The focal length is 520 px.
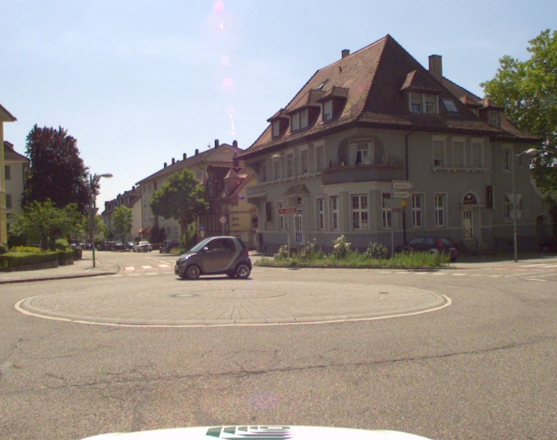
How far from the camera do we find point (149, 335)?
7316mm

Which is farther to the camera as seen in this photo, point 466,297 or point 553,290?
point 553,290

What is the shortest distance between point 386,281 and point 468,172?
72.3ft

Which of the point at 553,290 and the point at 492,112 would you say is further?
the point at 492,112

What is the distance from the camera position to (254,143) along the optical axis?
45.8 meters

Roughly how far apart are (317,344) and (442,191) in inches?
1202

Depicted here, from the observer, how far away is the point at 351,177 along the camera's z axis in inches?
1254

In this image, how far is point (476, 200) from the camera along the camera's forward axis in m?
36.9

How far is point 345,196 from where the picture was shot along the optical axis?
32007 millimetres

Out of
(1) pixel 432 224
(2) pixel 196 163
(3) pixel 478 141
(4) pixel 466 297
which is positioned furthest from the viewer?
(2) pixel 196 163

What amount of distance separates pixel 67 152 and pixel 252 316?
163 ft

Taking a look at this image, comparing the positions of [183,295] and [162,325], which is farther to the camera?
[183,295]

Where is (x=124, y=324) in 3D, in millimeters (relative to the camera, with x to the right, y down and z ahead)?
(-2483, 1662, 8047)

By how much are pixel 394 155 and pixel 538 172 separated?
1857 centimetres

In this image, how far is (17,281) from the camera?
1829cm

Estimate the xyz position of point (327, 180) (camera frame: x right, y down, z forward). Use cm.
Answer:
(301, -246, 3332)

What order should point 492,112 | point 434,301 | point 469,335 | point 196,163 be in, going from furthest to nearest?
point 196,163 → point 492,112 → point 434,301 → point 469,335

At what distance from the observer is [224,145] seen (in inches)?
3098

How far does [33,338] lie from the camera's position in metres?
7.14

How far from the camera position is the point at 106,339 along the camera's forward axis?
694 centimetres

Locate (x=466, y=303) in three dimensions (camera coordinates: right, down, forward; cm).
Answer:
(381, 171, 1086)

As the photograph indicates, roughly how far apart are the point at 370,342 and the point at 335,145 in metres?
27.8

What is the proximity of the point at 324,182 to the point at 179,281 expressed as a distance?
60.1ft
